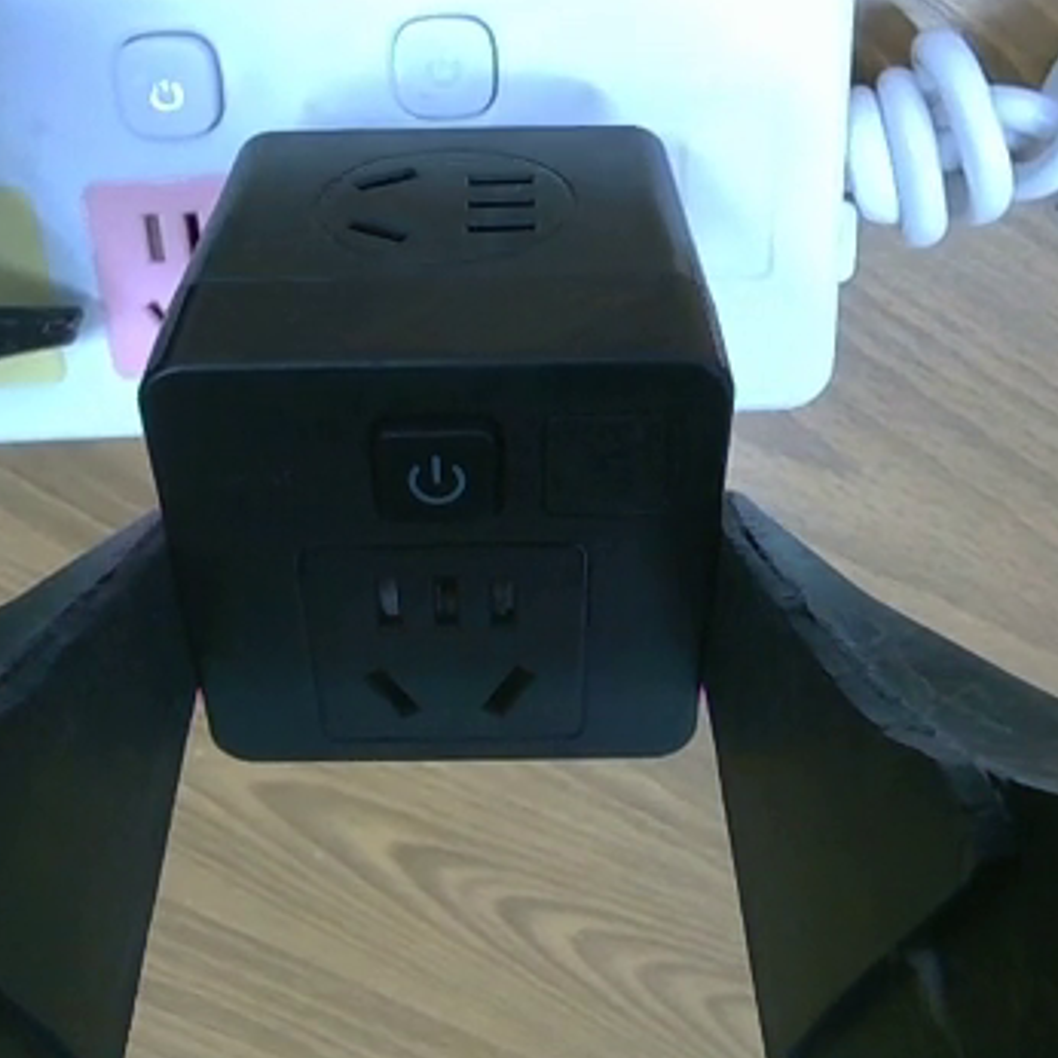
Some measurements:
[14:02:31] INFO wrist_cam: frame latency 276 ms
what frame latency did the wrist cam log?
276 ms
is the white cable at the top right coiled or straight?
Coiled.
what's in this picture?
A black cube-shaped power socket between two dark gripper fingers, in front of a white power strip with coloured outlets on a wood-grain surface.
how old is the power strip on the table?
Can't tell from the photo.
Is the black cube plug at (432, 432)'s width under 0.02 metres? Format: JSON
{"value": false}
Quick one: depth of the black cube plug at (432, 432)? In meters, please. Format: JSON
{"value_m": 0.120}
